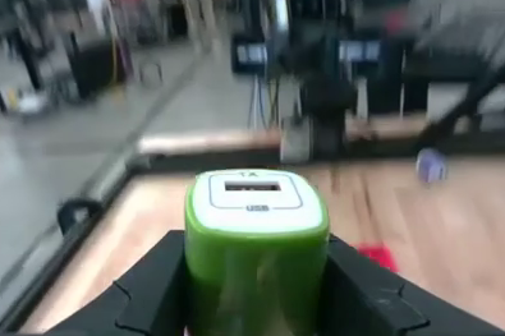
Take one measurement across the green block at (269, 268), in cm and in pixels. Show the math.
Real size ≈ 2.8 cm
Edge pixels: (188, 268), (324, 268)
Size in the image = 324 - 188 = 136 px
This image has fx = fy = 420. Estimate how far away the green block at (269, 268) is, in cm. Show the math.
Distance from the camera = focal length * real size / size in the image = 420 * 2.8 / 136 = 8.6 cm
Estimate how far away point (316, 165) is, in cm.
69.8
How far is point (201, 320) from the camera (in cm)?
8.9
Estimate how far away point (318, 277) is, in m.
0.085
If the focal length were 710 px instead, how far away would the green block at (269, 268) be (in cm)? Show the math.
Distance from the camera = focal length * real size / size in the image = 710 * 2.8 / 136 = 14.6 cm
